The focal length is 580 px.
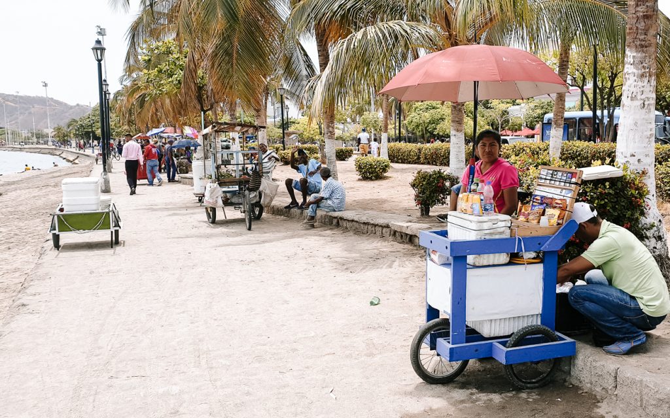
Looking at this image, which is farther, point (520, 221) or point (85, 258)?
point (85, 258)

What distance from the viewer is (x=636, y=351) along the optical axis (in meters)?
3.77

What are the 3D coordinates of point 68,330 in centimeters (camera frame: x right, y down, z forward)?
(-238, 108, 521)

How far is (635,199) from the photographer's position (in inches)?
192

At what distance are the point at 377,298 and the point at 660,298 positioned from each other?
107 inches

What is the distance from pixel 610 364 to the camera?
356 cm

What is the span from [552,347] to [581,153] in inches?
556

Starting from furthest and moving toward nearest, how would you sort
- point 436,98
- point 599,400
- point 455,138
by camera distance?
point 455,138
point 436,98
point 599,400

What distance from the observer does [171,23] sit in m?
19.5

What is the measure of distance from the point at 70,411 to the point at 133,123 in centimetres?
5673

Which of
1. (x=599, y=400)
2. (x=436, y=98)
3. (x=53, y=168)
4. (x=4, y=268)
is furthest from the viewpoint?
(x=53, y=168)

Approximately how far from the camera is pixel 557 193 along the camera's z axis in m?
3.95

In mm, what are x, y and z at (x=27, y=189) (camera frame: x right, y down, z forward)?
(-13655, -856, 25922)

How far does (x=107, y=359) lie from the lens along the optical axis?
4.49m

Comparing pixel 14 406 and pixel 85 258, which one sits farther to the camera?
pixel 85 258

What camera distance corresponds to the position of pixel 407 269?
7098mm

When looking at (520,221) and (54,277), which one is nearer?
(520,221)

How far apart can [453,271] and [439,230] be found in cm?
84

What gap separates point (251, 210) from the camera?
10781 mm

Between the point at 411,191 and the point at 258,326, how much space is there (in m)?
10.5

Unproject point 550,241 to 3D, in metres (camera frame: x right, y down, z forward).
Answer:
(1.36, 0.21, 3.70)

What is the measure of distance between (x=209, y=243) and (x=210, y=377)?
5442mm

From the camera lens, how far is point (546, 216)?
3885 mm
